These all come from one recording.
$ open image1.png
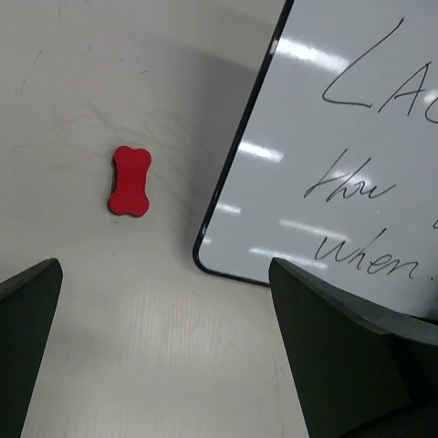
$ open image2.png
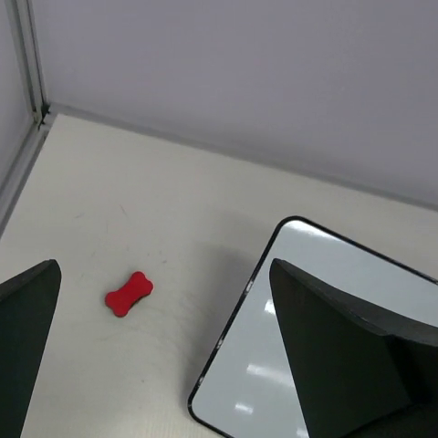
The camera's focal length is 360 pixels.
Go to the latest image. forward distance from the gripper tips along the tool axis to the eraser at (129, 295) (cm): 17.6
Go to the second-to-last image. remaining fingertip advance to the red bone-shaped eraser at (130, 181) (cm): 18.5
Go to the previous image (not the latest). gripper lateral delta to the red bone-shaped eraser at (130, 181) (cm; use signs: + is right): -3.8
